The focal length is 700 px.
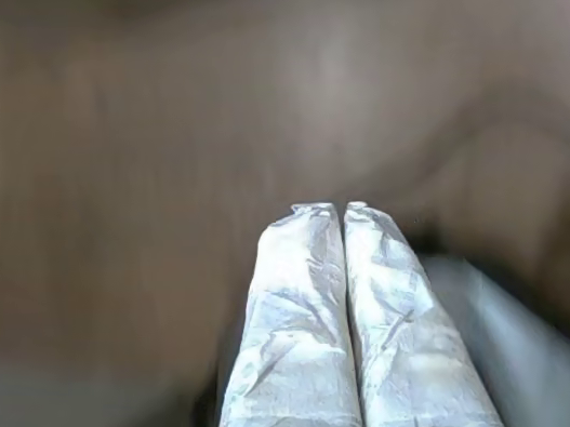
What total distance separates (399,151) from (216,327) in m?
0.442

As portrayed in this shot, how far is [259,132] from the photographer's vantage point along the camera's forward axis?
3.434 ft

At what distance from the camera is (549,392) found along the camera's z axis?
2.175ft

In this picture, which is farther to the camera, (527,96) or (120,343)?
(120,343)

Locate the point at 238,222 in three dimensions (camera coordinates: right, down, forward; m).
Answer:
(-0.073, 0.015, 1.098)

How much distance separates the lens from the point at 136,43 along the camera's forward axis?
44.41 inches

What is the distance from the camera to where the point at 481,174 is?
0.895 meters

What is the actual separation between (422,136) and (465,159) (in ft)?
0.211

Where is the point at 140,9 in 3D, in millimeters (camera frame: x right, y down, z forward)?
(-227, -318, 1112)

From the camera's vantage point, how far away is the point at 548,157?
0.850 meters

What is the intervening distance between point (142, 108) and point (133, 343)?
430 millimetres

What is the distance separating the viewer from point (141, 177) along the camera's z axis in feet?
3.870

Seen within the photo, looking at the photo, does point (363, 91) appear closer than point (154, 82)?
Yes

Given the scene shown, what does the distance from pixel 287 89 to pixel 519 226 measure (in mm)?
373

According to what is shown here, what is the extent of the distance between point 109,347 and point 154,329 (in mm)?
125

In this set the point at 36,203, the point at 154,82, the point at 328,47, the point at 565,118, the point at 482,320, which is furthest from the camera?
the point at 36,203

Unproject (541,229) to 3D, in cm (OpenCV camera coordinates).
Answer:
(32.0, 2.1, 87.1)

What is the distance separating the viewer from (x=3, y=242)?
1395 mm

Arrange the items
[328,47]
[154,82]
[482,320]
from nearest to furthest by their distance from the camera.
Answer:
1. [482,320]
2. [328,47]
3. [154,82]

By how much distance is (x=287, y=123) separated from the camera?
3.350 feet

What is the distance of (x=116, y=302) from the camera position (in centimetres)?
127.1

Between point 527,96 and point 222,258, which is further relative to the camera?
point 222,258

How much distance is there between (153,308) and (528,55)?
742mm
